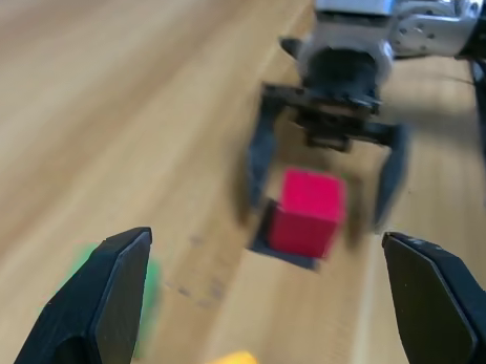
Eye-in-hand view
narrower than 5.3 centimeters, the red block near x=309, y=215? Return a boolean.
True
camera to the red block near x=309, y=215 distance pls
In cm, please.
Roughly 25.4 centimeters.
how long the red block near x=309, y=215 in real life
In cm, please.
My estimate is 5.5 centimeters.
